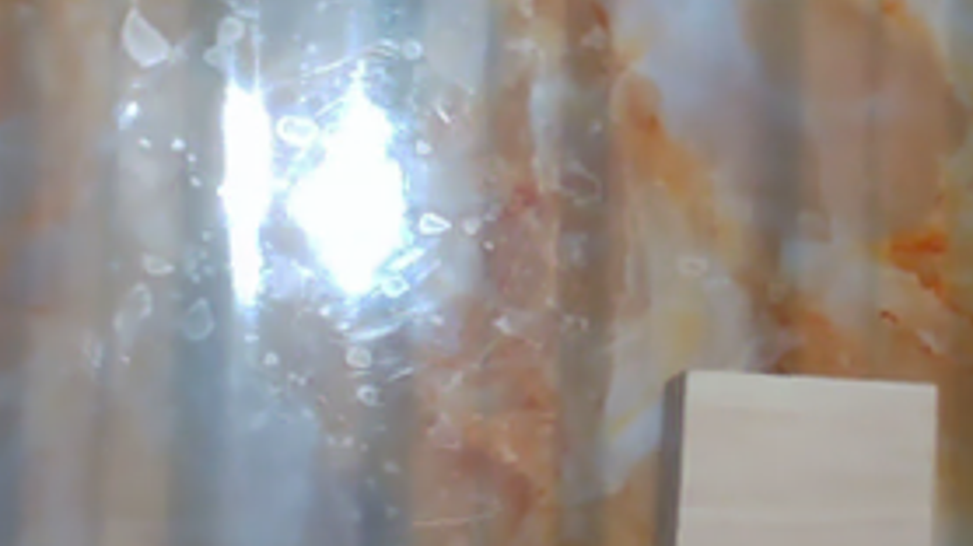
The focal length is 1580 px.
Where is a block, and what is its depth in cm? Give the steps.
Pixel: (796, 456)
Edge pixels: (664, 489), (933, 505)
Size in pixels = √((933 − 664)² + (505 − 489)²) = 269 px
Real size ≈ 5.4 cm
Distance = focal length × real size ÷ size in pixels = 1580 × 5.4 ÷ 269 = 31.7 cm
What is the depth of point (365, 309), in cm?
37.1
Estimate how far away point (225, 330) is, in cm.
37.2
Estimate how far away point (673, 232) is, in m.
0.372
